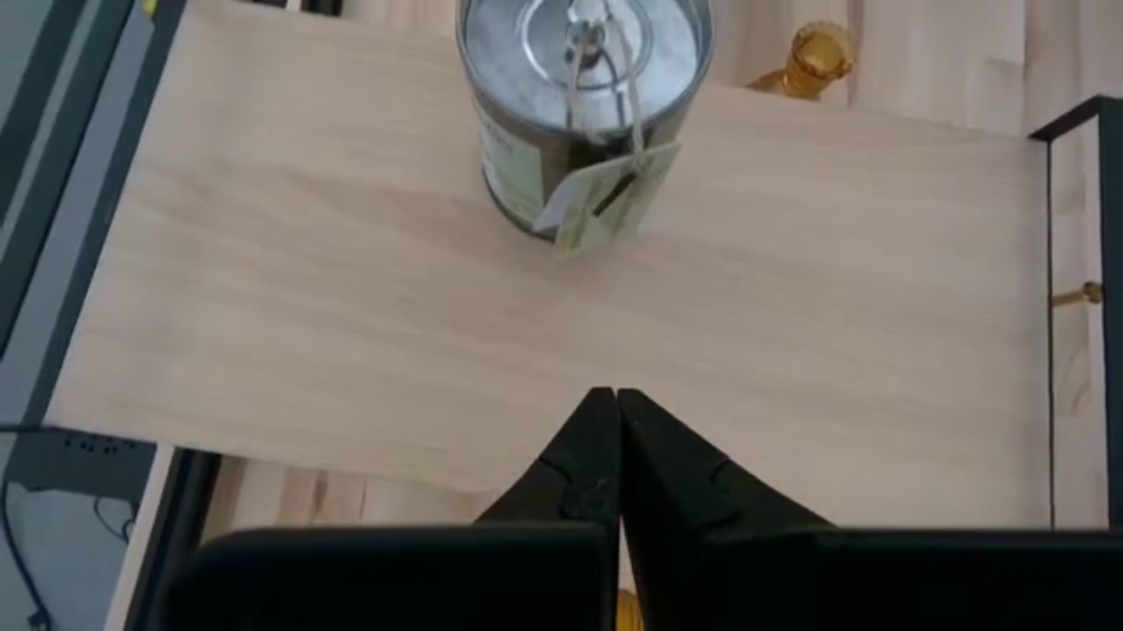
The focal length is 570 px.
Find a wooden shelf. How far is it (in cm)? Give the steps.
Pixel: (350, 298)
Endpoints: (118, 209), (1043, 364)
Size in the image = √((1043 - 118)² + (364 - 209)²) = 938 px
Real size ≈ 39.7 cm
Depth = focal length · real size / size in the image = 570 · 39.7 / 938 = 24.1 cm
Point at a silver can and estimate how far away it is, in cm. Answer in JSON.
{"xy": [586, 111], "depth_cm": 15.8}
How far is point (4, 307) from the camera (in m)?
0.193
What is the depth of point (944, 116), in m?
0.429
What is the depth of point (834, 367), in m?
0.237
